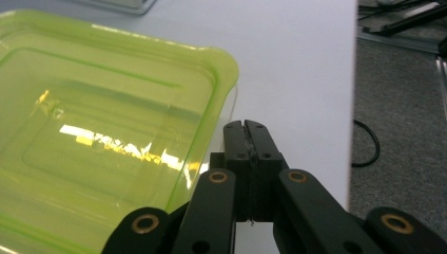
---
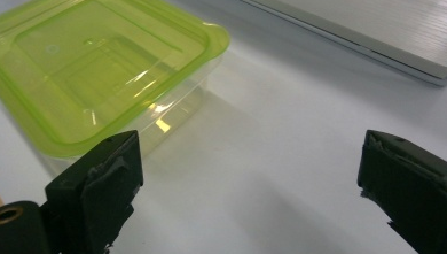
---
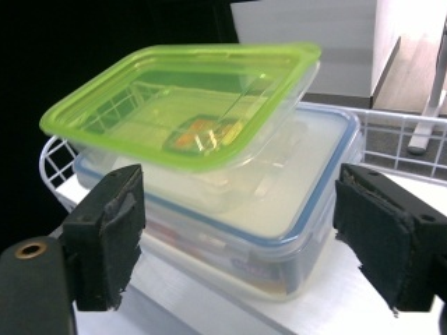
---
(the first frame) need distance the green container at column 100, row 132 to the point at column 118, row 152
2.5 cm
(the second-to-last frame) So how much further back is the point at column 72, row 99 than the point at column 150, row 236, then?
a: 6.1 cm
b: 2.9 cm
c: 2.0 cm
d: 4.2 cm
a
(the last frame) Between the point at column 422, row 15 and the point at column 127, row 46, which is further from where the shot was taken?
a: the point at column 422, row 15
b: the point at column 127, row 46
a
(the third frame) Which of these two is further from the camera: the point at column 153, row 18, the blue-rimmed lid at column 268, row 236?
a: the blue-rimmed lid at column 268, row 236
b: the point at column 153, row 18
b
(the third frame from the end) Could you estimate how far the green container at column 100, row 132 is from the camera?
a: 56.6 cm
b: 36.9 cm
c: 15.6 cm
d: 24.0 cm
c
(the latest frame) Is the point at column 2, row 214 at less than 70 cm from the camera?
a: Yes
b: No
b
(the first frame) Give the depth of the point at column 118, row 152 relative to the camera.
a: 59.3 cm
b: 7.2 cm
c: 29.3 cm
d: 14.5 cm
d
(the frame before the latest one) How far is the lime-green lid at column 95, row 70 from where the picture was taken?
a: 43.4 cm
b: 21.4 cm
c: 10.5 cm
b
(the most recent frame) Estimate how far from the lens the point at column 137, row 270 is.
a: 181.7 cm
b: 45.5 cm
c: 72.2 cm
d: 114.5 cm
b
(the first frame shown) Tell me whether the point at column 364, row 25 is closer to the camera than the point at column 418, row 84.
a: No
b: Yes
a
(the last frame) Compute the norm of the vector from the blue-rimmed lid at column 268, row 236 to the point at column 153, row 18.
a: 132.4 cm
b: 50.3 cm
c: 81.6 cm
a
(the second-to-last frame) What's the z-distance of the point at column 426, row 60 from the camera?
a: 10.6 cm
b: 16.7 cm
b
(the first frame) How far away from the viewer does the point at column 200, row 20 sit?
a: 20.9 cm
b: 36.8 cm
a
